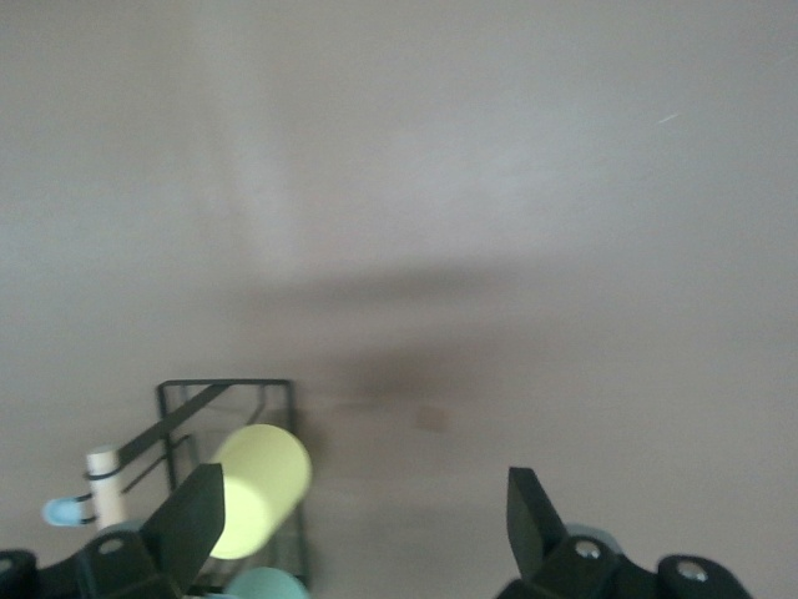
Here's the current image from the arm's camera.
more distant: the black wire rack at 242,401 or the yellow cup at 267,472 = The black wire rack.
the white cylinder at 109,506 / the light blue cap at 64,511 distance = 56 mm.
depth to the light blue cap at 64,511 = 319 mm.
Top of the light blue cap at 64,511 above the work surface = 154 mm.
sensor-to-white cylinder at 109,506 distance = 292 mm.
